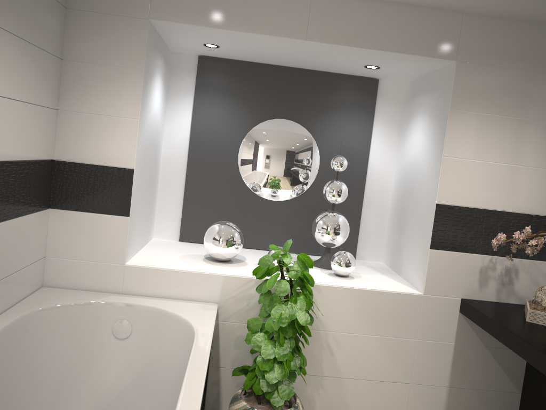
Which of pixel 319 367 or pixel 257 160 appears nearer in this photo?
pixel 319 367

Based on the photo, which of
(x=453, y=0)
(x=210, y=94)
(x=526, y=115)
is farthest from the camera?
(x=210, y=94)

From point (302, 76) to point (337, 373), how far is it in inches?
81.6

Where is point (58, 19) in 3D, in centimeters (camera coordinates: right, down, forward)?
(-115, -91, 253)

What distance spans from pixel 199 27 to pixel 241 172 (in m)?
1.19

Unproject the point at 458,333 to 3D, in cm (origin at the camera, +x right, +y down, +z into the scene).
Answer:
(114, 88, 289)

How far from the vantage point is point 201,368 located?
1932 mm

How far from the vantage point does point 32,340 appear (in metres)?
2.33

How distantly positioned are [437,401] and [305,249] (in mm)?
1348

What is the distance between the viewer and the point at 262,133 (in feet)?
11.5

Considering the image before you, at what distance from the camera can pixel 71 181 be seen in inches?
106

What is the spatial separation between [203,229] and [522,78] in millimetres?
2350

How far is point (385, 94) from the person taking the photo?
3.60 metres

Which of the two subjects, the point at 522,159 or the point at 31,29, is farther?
the point at 522,159

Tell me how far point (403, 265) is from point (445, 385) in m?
0.78

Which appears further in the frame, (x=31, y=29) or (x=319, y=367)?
(x=319, y=367)

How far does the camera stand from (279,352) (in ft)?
8.00

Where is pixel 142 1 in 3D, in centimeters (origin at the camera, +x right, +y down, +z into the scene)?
(-73, -104, 263)

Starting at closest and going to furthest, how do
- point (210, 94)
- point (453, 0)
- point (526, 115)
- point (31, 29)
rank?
point (31, 29) < point (453, 0) < point (526, 115) < point (210, 94)

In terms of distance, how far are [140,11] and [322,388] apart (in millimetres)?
2441

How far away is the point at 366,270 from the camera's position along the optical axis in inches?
132

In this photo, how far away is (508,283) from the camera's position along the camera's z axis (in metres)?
2.89

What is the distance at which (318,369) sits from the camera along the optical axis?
112 inches
